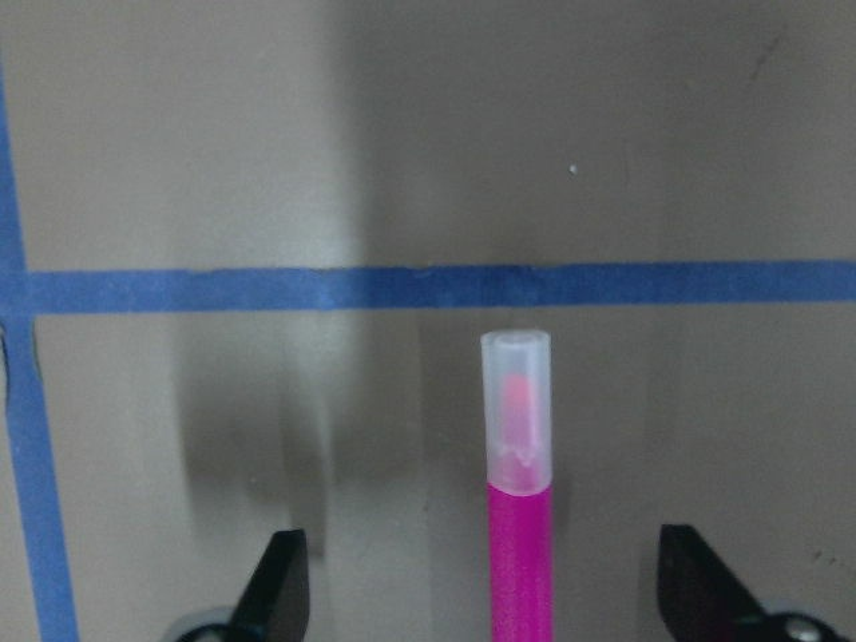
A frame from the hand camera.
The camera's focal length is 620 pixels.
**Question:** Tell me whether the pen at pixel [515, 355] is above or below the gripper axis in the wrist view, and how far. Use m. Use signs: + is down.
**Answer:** -0.05

